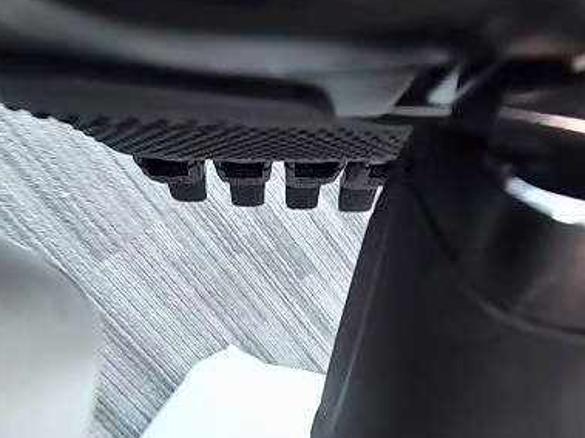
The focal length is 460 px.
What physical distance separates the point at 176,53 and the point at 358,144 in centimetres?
3.2

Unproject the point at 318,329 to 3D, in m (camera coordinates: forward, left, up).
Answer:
(0.696, -0.040, -0.171)

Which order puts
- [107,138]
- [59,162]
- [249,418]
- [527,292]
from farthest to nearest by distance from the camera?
[59,162], [249,418], [107,138], [527,292]

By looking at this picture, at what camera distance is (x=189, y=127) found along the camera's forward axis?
0.076 metres

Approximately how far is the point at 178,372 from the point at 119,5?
601mm

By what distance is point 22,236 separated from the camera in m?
0.522

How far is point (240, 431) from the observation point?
429 mm

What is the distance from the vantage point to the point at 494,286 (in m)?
0.047

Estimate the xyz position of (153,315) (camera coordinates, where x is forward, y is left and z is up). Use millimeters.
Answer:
(582, 180, -125)

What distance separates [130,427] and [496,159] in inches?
24.06

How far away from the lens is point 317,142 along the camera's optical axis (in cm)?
7.7

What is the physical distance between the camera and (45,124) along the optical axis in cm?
54.8

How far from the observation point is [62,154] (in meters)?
0.554

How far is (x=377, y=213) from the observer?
0.063 metres

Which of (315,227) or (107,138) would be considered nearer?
(107,138)

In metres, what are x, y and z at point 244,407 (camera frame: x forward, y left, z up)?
(0.458, 0.050, -0.196)

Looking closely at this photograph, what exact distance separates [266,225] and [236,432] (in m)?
0.314

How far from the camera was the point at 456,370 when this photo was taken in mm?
50

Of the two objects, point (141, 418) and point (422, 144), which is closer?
point (422, 144)

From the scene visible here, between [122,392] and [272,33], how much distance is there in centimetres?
59.5

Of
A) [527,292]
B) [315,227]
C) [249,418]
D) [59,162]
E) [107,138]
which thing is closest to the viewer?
[527,292]

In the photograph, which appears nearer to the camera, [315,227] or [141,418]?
[141,418]
